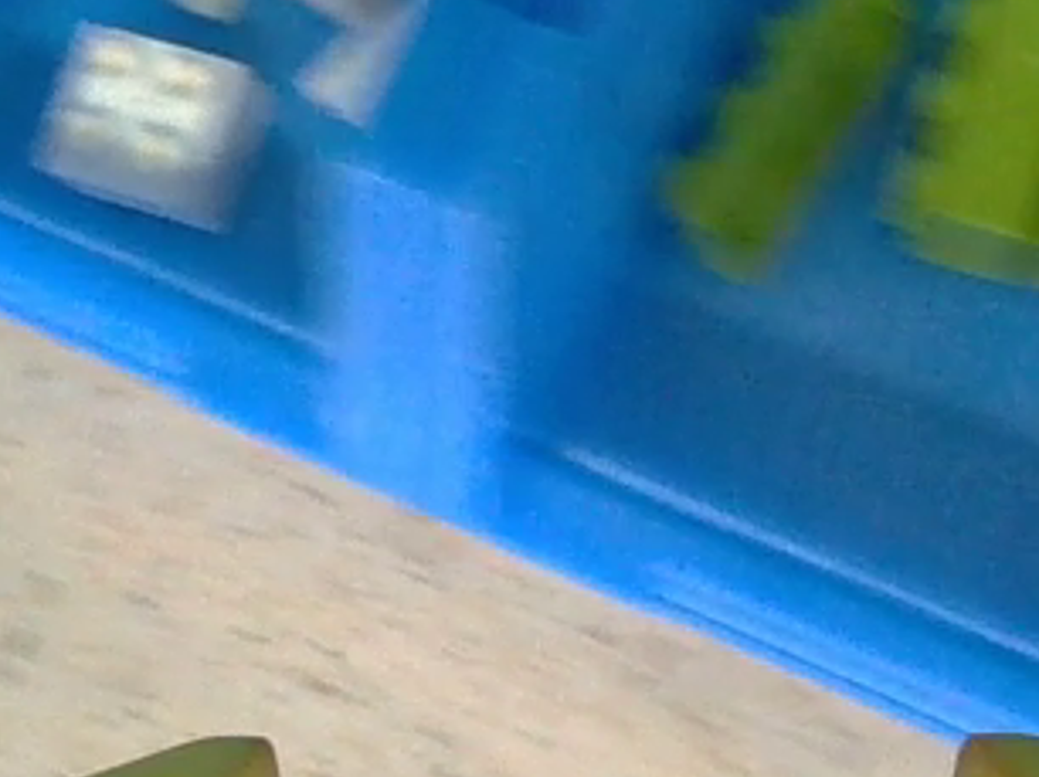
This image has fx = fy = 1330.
Prompt: If a vertical crop line were drawn between the lime green lego located at column 738, row 195 and the white lego brick located at column 151, row 127, which side, right or left, should you keep to retain the lime green lego located at column 738, row 195?
Response: right

Prompt: In a left-right flipped copy of this picture, which side would the lime green lego located at column 738, row 195 be on relative to the white lego brick located at column 151, row 127, right or left?
Response: left

